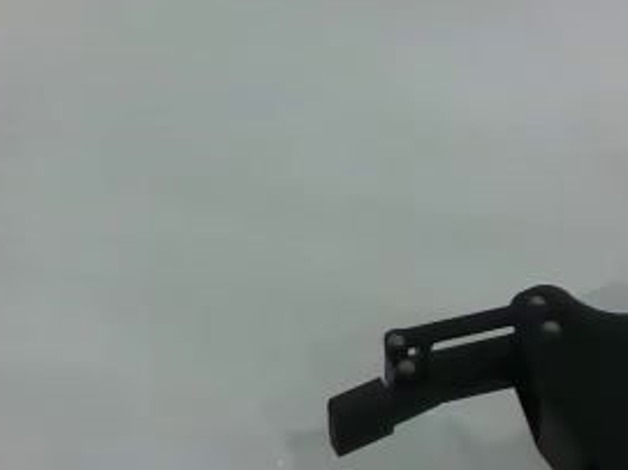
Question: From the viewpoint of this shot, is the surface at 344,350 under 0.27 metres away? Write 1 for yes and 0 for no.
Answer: 0

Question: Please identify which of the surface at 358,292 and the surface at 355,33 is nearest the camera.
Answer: the surface at 358,292

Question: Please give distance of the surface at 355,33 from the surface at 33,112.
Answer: ~0.148 metres

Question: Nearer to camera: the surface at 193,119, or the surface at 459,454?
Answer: the surface at 459,454

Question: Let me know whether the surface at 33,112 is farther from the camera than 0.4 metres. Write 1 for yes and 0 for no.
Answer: 1

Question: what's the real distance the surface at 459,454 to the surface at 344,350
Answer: ~0.054 metres

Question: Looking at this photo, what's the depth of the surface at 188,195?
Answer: ~0.516 metres

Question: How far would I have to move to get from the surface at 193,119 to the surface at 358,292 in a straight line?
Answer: ~0.109 metres

